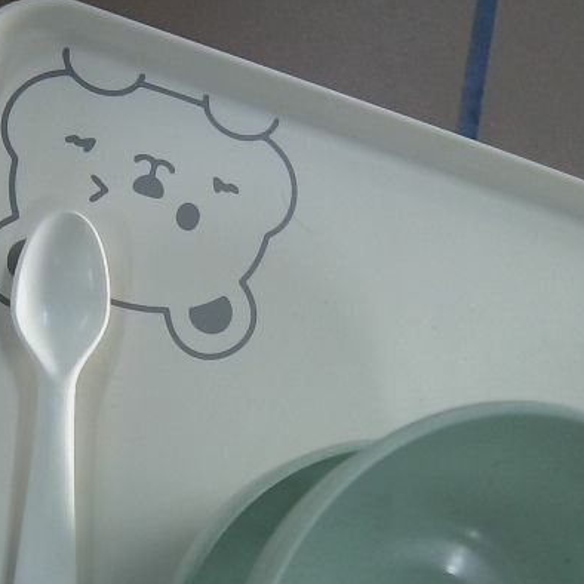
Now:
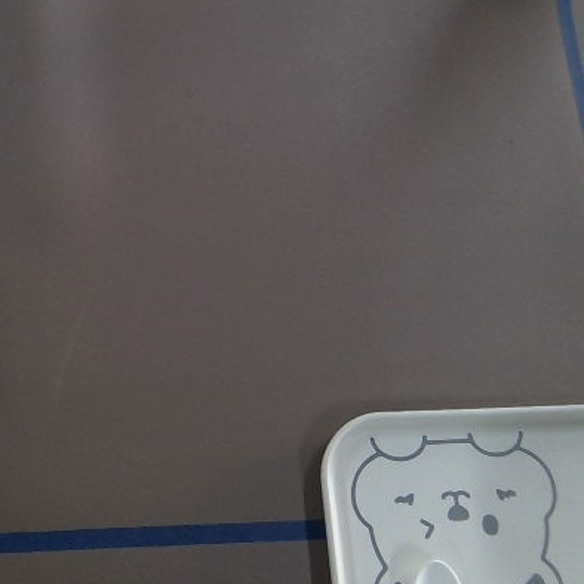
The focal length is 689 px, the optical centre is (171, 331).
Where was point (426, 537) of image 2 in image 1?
[90, 199]
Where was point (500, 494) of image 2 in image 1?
[217, 184]
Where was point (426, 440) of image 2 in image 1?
[142, 81]
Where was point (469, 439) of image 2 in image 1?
[203, 102]
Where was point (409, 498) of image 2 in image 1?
[88, 143]
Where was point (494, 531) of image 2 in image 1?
[189, 226]
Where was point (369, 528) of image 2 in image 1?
[14, 159]
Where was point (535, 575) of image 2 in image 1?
[223, 299]
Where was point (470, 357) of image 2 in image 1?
[247, 6]
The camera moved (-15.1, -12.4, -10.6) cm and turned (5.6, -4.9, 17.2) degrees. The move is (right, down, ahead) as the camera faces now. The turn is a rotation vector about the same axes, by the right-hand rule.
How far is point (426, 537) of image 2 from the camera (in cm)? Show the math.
Same point in image 1: (90, 199)
Lens distortion: small
Without the rotation = (90, 199) rotated by (-5.6, 4.9, -17.2) degrees = (124, 288)
Shift in x = 124 - 426 = -302 px
Pixels from centre = 124 - 171 = -47 px
Depth = (focal length × move right - pixels from centre × move ahead) / shift = (689 × (-15.1) - (-47) × (-10.6)) / (-302) = (-10403.9 - 498.2) / (-302) = -10902.1 / (-302) = 36.1 cm
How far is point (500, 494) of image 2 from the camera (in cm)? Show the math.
Same point in image 1: (217, 184)
Lens distortion: small
Without the rotation = (217, 184) rotated by (-5.6, 4.9, -17.2) degrees = (239, 236)
Shift in x = 239 - 500 = -261 px
Pixels from centre = 239 - 171 = 68 px
Depth = (focal length × move right - pixels from centre × move ahead) / shift = (689 × (-15.1) - 68 × (-10.6)) / (-261) = (-10403.9 - (-720.8)) / (-261) = -9683.1 / (-261) = 37.1 cm
